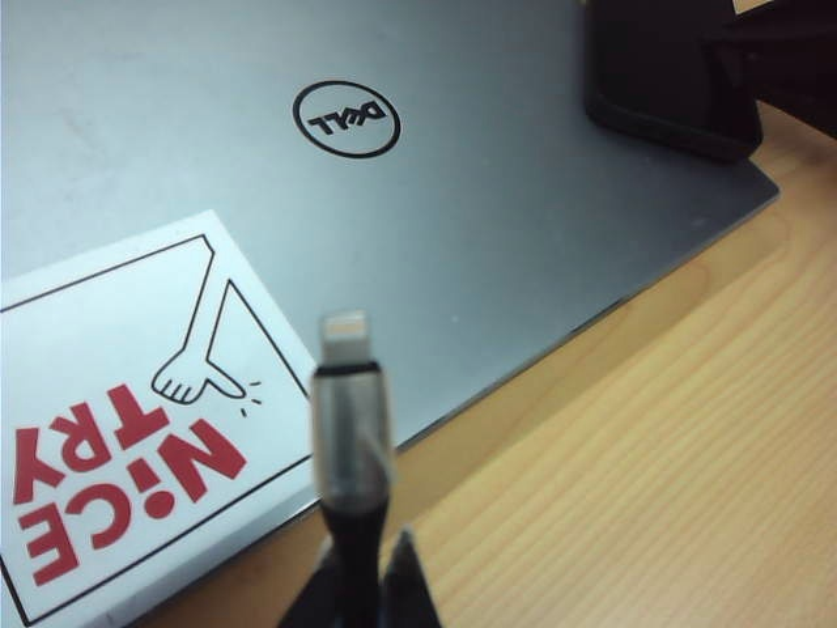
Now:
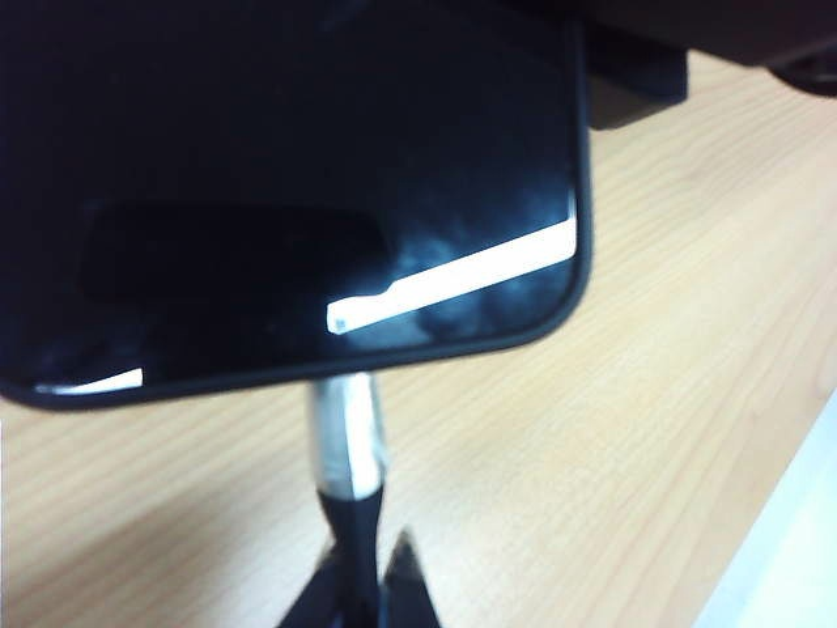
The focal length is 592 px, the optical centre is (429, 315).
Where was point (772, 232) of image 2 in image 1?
out of view
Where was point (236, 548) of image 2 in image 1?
out of view
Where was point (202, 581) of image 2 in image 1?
out of view
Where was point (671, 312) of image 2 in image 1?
out of view
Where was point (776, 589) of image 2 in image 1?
out of view
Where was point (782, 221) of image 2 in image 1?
out of view
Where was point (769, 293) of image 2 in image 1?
out of view
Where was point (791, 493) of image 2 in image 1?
out of view
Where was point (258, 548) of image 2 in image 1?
out of view
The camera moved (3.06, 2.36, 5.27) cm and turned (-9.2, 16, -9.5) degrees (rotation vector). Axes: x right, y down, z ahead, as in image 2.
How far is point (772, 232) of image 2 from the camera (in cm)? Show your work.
Match in image 1: out of view, so can't triangulate
Estimated depth ≈ 33.1 cm
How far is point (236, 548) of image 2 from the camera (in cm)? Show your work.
Match in image 1: out of view, so can't triangulate
Estimated depth ≈ 13.5 cm
